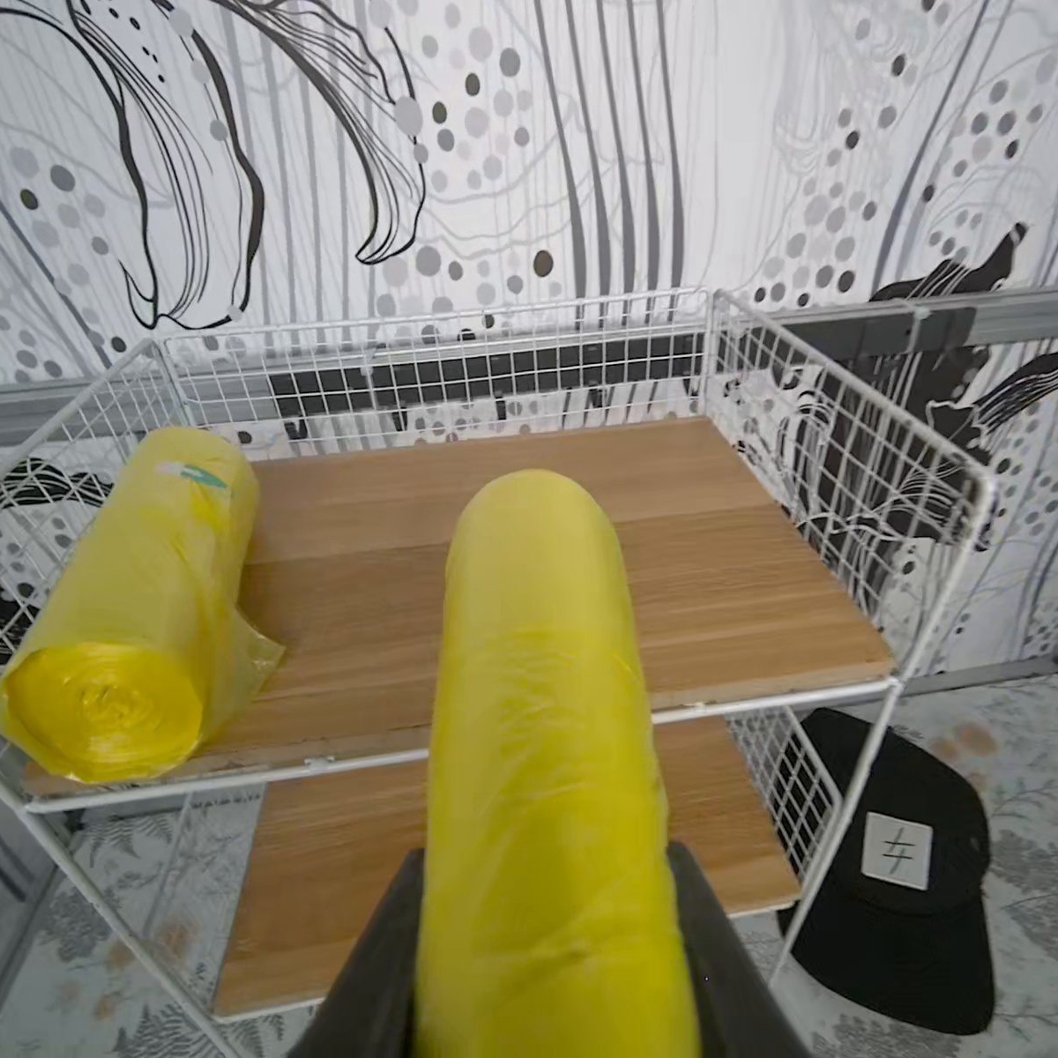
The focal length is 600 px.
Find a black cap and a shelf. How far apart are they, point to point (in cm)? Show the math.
Black cap: at (890, 878), depth ≈ 49.7 cm
Shelf: at (689, 568), depth ≈ 24.9 cm
Difference in the image plane ≈ 34.4 cm
Depth difference = 49.7 − 24.9 = 24.8 cm
Distance = √(difference in the image plane² + depth difference²) = √(34.4² + 24.8²) = 42.4 cm
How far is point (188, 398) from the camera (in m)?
0.432
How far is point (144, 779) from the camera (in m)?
0.183
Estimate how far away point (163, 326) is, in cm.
40.9
